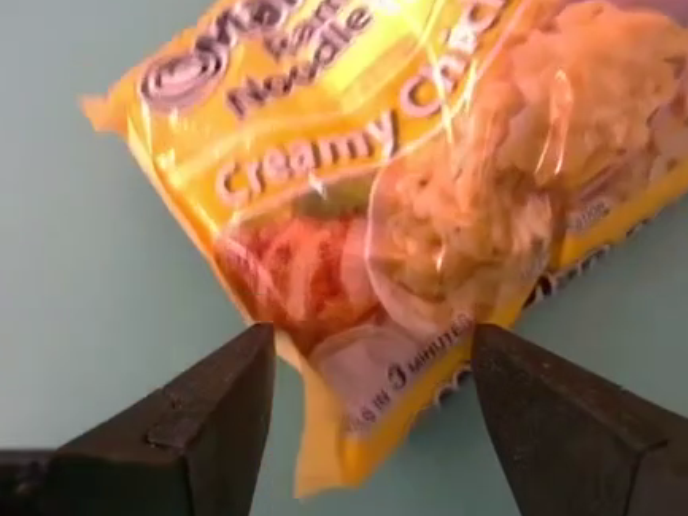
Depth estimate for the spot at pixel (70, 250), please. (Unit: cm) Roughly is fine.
16
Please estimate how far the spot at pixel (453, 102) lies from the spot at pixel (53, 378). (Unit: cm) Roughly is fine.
13
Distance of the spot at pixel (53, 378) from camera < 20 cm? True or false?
true
